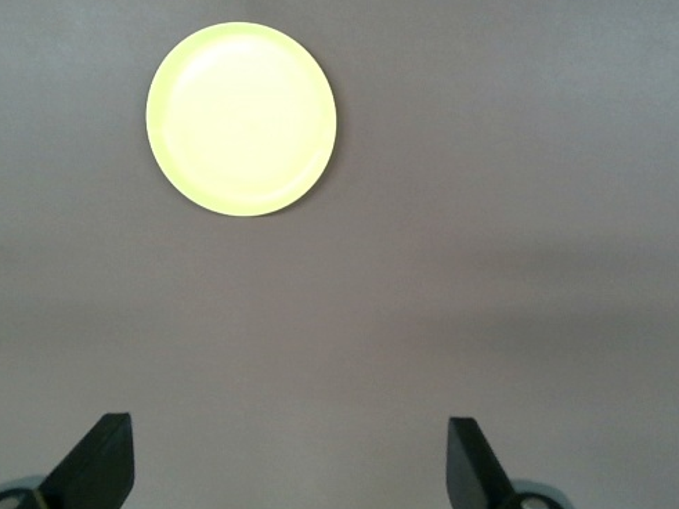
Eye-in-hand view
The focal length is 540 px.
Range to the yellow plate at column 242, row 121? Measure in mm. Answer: Approximately 531 millimeters.
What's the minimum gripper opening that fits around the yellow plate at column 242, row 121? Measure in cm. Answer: Roughly 19 centimeters.
